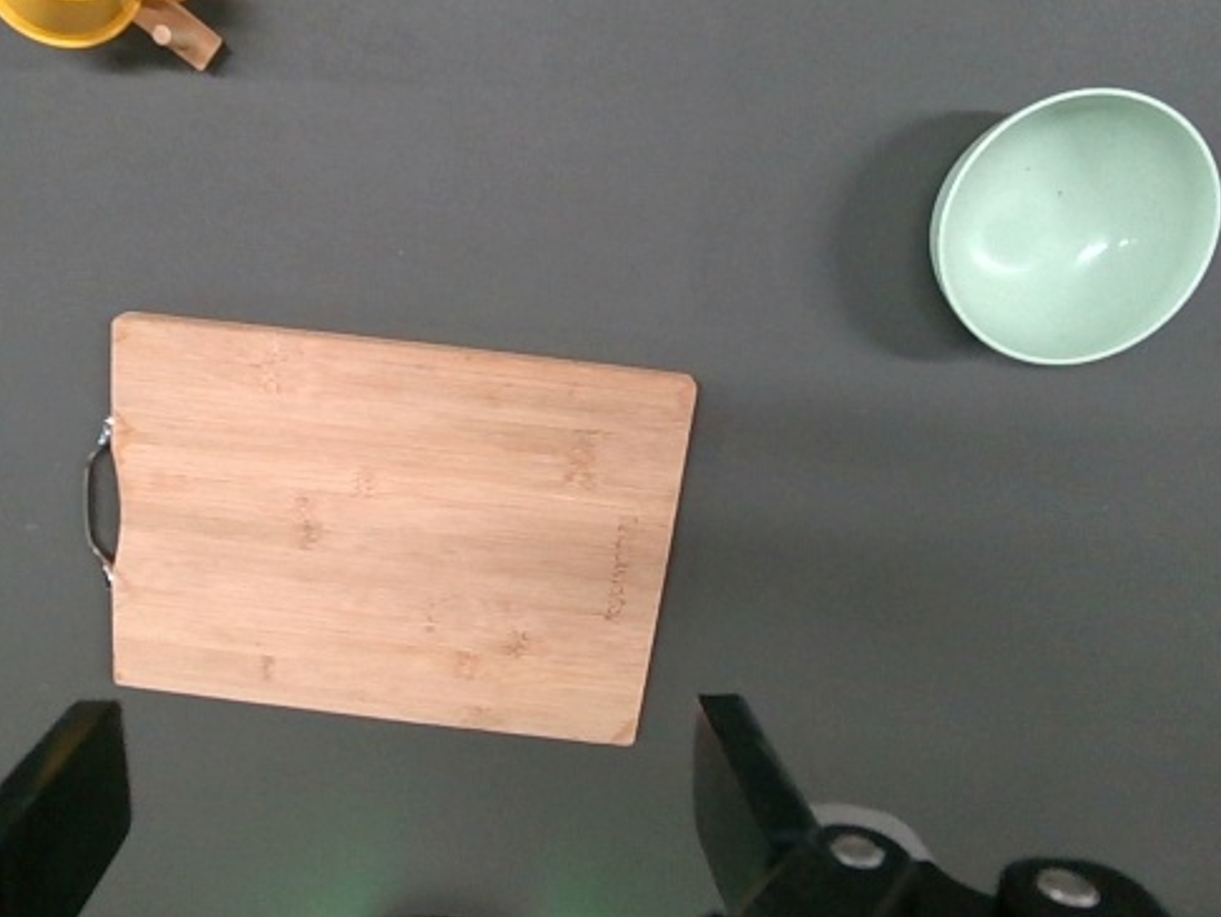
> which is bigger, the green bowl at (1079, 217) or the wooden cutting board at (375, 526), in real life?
the wooden cutting board
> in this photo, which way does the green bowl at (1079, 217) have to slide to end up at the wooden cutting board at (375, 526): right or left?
left
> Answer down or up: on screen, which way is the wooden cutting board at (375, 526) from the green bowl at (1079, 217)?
down
